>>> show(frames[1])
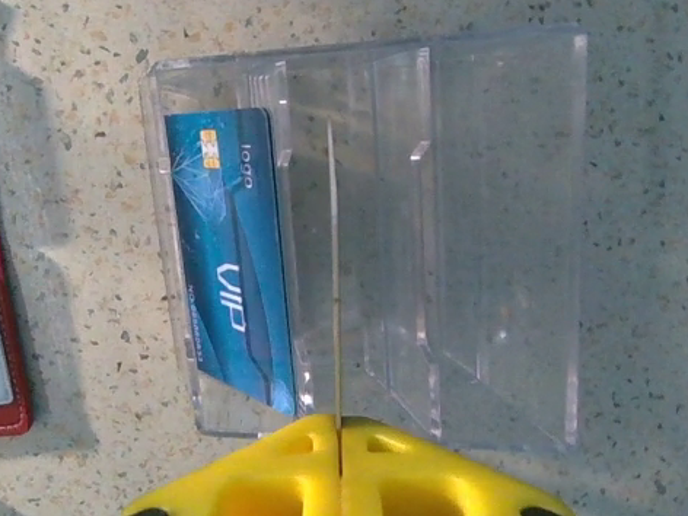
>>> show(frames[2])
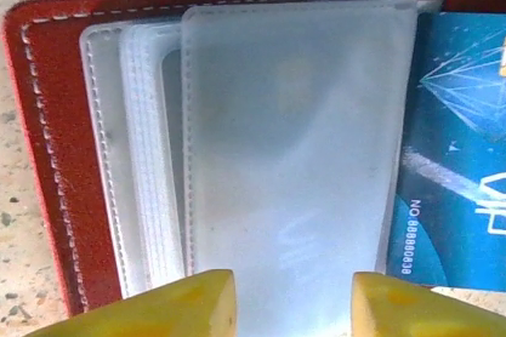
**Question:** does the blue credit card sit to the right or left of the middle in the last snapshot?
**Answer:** Right.

